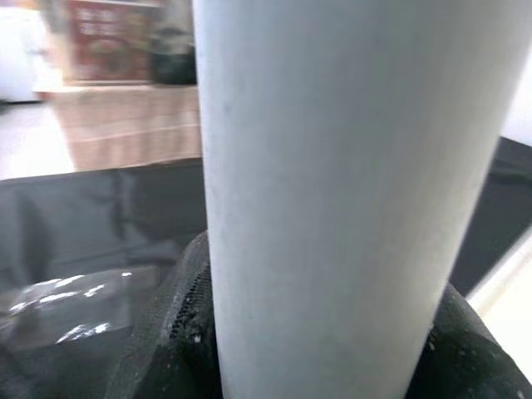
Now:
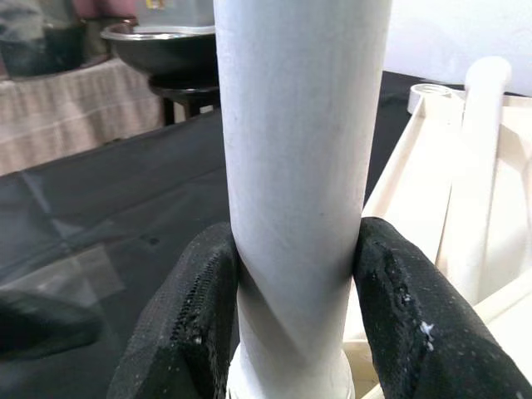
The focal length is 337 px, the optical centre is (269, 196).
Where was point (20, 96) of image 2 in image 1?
[152, 99]
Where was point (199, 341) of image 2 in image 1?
on the gripper
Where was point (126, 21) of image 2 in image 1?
hidden
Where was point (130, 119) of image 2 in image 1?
hidden
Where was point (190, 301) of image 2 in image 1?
on the gripper
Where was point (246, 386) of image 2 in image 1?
out of view
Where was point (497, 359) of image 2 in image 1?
on the gripper
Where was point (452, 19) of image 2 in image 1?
out of view
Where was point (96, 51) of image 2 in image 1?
hidden
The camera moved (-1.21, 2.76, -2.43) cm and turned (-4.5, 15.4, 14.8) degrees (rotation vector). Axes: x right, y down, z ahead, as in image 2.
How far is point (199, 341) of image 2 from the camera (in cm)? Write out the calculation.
Same point in image 1: it moves with the camera, so can't triangulate
Depth ≈ 5.9 cm
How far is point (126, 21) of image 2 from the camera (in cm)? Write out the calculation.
Same point in image 1: hidden, so can't triangulate
Depth ≈ 79.6 cm
